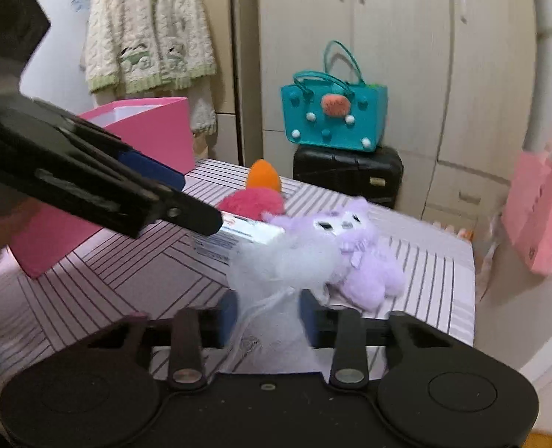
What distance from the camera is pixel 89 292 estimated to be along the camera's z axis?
195 millimetres

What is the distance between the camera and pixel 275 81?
37.77 inches

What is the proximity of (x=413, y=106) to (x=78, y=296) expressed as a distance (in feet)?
3.35

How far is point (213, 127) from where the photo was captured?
1291 mm

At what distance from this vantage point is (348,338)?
72mm

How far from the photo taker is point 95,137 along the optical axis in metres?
0.15

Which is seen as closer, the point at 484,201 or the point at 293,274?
the point at 293,274

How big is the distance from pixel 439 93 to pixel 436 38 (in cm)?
20.1

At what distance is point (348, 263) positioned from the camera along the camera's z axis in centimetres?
18.7

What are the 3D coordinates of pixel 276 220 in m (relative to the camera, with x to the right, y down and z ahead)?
(0.000, -0.003, 0.232)

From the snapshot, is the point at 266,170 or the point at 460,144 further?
the point at 460,144

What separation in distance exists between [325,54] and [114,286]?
93.7cm

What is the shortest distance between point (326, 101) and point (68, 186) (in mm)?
767

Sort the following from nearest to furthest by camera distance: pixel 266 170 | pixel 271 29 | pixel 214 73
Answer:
pixel 266 170
pixel 271 29
pixel 214 73

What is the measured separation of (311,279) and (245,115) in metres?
1.15

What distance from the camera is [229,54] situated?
1.07m

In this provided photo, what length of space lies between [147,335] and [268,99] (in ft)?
3.52

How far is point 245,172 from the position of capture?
0.39 m

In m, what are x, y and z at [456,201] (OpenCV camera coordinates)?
(0.713, -0.096, 0.916)

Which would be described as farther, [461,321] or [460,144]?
[460,144]

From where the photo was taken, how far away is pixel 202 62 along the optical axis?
98.5 cm

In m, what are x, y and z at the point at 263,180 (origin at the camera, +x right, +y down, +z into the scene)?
(-0.013, -0.046, 0.289)

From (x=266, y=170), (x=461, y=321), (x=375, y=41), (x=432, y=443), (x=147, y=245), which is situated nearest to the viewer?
(x=432, y=443)
